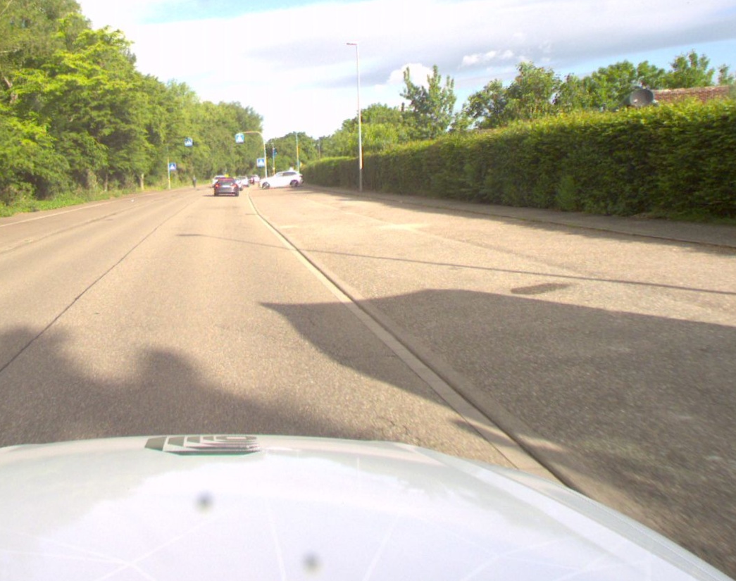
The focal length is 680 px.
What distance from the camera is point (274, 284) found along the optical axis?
978cm

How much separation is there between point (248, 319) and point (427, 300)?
7.04 feet

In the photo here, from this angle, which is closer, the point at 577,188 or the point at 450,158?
the point at 577,188

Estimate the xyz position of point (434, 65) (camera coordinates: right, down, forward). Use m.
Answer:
(3.36, -11.75, 36.83)

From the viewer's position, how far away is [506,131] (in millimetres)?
21630

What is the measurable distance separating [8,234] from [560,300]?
16625 mm

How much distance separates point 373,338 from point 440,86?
32456 millimetres

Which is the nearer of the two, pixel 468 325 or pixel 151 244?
pixel 468 325

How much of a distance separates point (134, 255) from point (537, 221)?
8.89 meters

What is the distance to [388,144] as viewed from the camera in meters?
40.7

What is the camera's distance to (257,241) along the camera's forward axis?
15403 millimetres

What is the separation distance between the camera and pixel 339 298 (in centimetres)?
882

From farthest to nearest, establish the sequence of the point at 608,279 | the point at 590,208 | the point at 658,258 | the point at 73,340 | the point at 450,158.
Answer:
the point at 450,158 > the point at 590,208 > the point at 658,258 > the point at 608,279 > the point at 73,340

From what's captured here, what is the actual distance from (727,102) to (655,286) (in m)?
7.13

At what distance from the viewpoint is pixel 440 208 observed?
22810 mm

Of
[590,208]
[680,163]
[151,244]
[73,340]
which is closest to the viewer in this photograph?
[73,340]

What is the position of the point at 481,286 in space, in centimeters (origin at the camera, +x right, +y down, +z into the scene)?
(126, -8, 904)

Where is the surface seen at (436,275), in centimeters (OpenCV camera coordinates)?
(82, -24, 1003)

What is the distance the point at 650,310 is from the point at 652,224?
7.23m

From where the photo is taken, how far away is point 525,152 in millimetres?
20185

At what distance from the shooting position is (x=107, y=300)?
329 inches

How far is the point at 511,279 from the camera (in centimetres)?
945

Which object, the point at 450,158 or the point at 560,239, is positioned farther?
the point at 450,158
